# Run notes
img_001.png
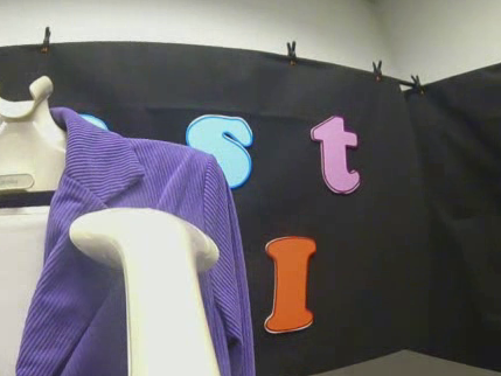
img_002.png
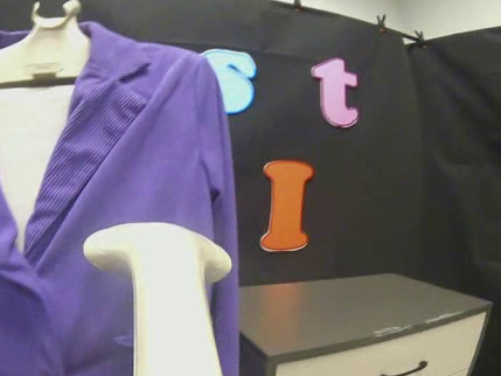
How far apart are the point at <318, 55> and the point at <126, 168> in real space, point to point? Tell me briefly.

About 1.20 meters, straight-line.

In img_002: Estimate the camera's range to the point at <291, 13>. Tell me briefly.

Maybe 1.38 meters.

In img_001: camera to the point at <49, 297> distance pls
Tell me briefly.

0.27 meters from the camera.

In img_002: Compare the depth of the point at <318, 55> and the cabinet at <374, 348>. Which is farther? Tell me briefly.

The point at <318, 55>, by depth.

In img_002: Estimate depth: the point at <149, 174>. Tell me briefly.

0.41 meters, roughly.

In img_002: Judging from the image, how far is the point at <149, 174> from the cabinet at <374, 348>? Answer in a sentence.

It comes to 0.45 meters.

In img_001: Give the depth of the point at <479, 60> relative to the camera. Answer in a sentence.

The camera is 2.00 meters from the point at <479, 60>.

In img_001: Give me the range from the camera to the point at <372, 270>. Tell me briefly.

Roughly 1.26 meters from the viewpoint.

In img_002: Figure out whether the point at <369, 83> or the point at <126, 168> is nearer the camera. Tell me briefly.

Looks like the point at <126, 168>.

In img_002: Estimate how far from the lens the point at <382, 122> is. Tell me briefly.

Maybe 1.45 meters.

